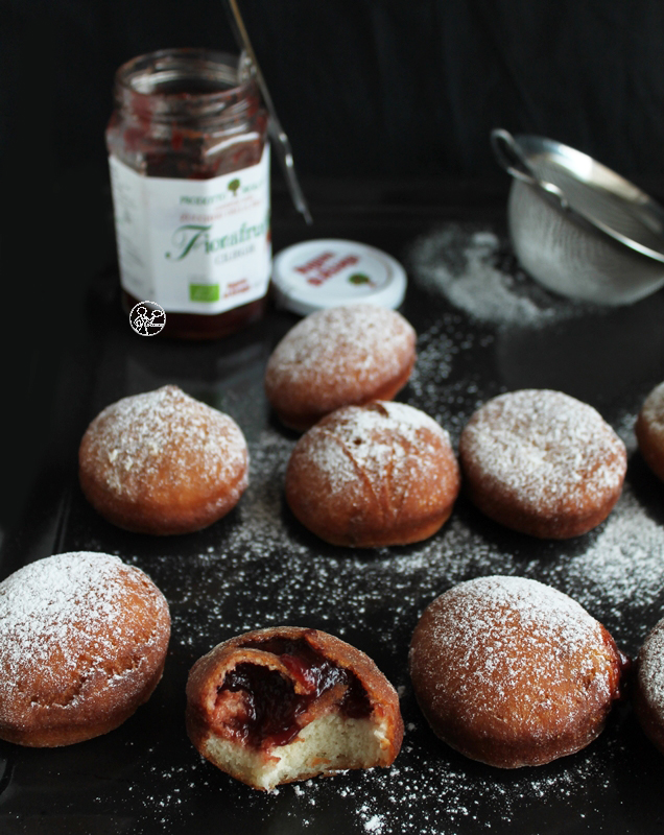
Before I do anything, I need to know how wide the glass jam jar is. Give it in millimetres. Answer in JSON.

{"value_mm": 64}

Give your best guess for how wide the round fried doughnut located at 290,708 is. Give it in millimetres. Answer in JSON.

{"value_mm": 65}

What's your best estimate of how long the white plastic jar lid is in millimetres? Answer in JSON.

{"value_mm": 63}

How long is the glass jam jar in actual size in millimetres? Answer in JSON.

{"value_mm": 120}

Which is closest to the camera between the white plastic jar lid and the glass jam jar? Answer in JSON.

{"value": "glass jam jar"}

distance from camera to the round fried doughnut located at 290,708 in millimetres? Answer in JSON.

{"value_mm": 425}

